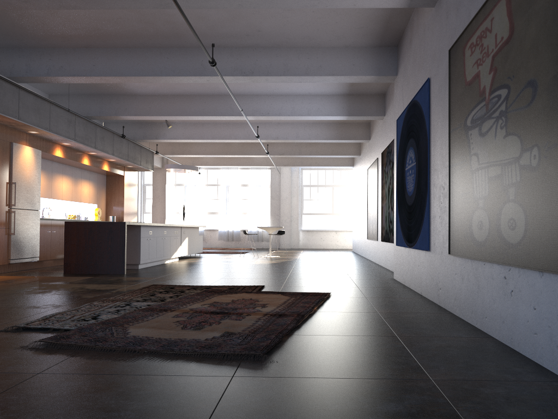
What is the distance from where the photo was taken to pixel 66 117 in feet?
33.2

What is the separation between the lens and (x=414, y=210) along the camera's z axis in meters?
6.65

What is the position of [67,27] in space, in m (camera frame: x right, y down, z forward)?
(-3.63, -3.01, 7.55)

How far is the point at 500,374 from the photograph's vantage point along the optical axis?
9.09ft

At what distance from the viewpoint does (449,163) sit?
496 cm

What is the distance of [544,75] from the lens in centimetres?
293

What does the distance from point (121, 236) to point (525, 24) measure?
7.57 metres

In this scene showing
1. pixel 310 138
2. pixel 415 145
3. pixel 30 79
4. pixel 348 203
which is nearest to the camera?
pixel 415 145

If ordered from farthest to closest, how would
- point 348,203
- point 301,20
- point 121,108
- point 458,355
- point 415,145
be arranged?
point 348,203
point 121,108
point 301,20
point 415,145
point 458,355

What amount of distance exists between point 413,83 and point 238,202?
16387mm

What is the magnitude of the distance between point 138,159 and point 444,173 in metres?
11.2

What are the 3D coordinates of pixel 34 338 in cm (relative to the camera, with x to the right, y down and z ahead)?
(-198, 88, 360)

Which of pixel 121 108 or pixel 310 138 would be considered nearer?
pixel 121 108

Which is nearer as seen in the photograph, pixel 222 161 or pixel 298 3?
pixel 298 3

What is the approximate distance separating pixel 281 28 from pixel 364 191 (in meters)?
8.63

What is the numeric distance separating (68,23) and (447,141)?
237 inches

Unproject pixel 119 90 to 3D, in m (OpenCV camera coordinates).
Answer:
(-4.09, -2.93, 10.96)

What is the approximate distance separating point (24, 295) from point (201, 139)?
887cm

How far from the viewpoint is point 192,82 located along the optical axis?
8.65m

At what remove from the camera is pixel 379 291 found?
6.63m

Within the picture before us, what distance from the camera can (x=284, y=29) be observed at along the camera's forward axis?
7571mm

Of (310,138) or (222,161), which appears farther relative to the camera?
(222,161)

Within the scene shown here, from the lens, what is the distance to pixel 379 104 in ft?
36.5
